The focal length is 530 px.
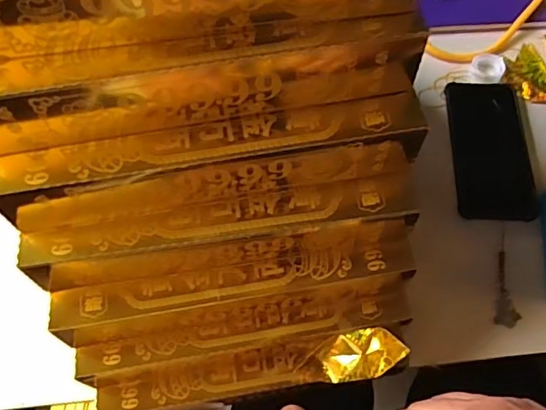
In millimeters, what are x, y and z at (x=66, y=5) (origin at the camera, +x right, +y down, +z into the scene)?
(-90, -87, 233)

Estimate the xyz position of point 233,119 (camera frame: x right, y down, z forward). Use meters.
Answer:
(-0.021, -0.047, 0.289)

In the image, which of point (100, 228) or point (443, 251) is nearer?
point (100, 228)

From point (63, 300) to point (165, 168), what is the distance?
124mm

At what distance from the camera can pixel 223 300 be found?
1.092 ft

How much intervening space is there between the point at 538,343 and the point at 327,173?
26.9cm

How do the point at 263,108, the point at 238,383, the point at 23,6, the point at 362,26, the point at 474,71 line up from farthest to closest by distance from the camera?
the point at 474,71 > the point at 238,383 > the point at 263,108 > the point at 362,26 > the point at 23,6

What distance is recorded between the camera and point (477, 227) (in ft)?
1.629

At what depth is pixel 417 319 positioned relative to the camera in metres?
0.471

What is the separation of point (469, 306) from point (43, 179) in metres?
0.367

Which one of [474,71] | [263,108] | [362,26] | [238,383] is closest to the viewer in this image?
[362,26]

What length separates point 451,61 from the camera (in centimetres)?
59.5

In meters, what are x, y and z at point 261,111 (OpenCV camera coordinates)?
(-0.006, -0.052, 0.289)

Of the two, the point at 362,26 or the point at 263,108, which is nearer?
the point at 362,26

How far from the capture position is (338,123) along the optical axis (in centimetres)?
28.7

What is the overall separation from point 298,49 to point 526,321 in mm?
333

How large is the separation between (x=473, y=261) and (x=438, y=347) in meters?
0.090

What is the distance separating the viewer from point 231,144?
0.925 ft

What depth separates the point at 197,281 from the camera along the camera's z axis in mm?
336

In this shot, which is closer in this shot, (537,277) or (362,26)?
(362,26)

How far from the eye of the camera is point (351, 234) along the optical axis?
0.344m

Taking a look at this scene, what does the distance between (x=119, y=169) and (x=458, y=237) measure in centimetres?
34.4

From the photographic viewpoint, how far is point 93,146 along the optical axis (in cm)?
28.1
